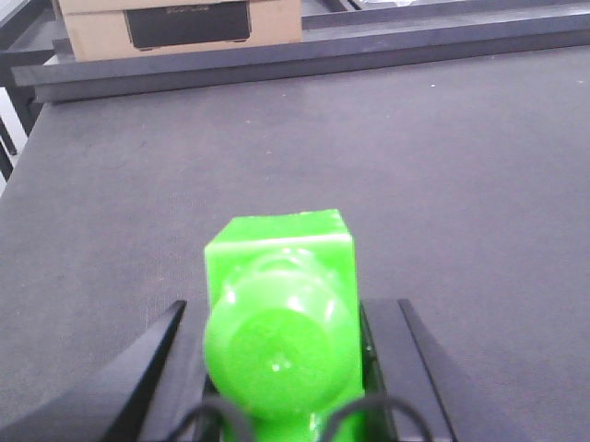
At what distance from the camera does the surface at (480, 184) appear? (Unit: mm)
707 millimeters
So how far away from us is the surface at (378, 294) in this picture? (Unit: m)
0.544 meters
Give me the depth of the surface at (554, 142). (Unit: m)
0.793 meters
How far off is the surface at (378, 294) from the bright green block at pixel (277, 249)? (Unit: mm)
467 millimeters
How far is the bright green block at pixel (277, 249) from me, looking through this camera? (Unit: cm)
10.3 centimeters
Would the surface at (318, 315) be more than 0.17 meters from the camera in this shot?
no
